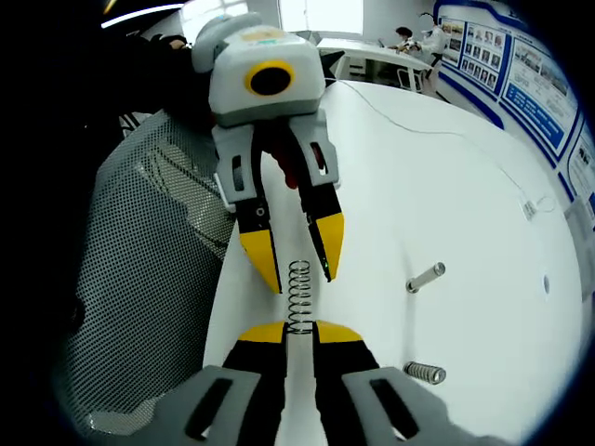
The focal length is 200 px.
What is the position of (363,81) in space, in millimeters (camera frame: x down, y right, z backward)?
(-2354, 996, -2331)

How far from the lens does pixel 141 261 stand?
0.502 feet

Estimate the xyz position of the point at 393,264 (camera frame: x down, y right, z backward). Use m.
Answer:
(0.038, 0.102, -0.197)

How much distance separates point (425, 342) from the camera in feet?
0.487

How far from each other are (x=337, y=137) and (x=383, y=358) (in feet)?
1.107

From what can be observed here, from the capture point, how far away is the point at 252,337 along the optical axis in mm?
80

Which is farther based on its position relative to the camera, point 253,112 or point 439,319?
point 439,319

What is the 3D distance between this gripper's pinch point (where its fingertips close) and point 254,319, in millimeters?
77

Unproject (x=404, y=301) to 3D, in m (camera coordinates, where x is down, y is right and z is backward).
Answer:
(0.075, 0.108, -0.175)

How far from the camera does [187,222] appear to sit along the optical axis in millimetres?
213

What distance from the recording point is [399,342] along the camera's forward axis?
0.504 feet

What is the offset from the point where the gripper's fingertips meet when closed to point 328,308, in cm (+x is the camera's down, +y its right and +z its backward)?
(1.5, 2.3, -5.4)

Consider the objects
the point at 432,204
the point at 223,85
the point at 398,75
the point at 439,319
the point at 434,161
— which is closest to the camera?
the point at 223,85

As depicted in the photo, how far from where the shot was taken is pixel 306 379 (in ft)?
0.472

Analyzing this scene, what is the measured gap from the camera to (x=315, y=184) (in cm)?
13.0

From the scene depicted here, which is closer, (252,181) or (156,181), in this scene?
(252,181)

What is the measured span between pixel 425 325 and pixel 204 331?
26.2 centimetres

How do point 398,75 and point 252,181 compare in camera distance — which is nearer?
point 252,181

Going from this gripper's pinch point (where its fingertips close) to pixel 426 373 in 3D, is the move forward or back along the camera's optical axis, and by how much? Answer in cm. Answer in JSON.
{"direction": "back", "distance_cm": 2.3}

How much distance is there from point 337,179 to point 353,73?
3841 mm

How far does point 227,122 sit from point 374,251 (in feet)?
0.619

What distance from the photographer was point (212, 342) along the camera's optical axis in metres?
0.164

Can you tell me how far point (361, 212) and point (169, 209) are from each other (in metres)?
0.230

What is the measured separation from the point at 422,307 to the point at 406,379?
0.159 m

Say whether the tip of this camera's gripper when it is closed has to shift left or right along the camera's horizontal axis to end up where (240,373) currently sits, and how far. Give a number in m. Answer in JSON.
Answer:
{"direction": "left", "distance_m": 0.024}

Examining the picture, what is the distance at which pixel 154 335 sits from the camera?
0.478ft

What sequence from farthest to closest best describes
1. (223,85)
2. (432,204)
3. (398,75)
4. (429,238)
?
(398,75), (432,204), (429,238), (223,85)
